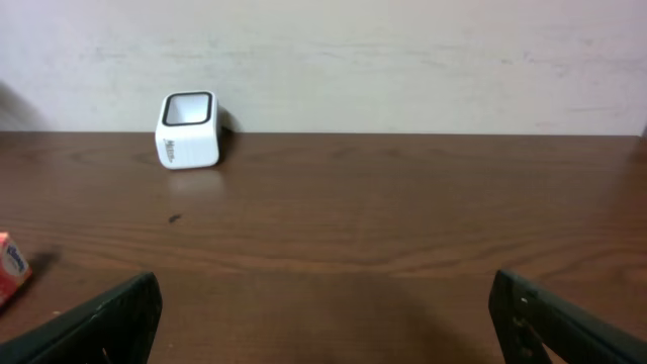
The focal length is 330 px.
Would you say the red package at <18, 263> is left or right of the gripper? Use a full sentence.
The side of the gripper that the red package at <18, 263> is on is the left.
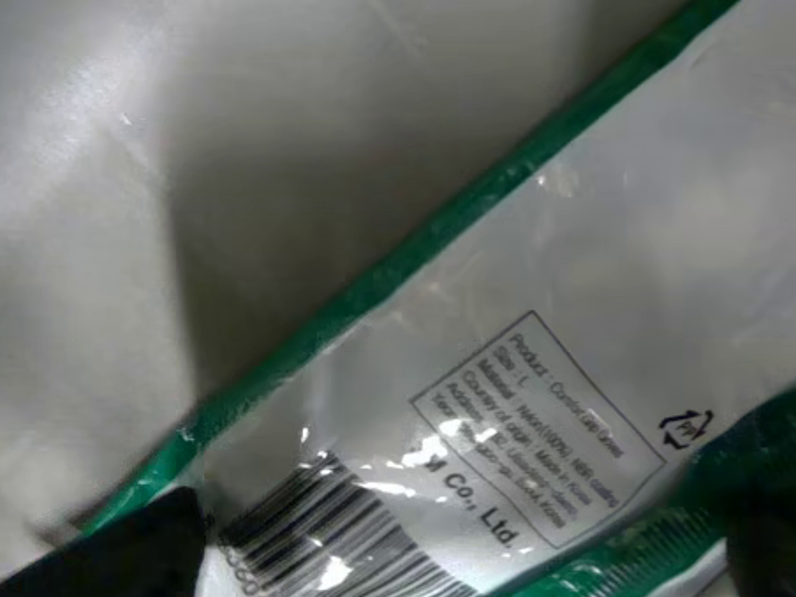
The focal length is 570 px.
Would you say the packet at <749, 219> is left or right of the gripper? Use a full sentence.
The side of the gripper that the packet at <749, 219> is on is the right.
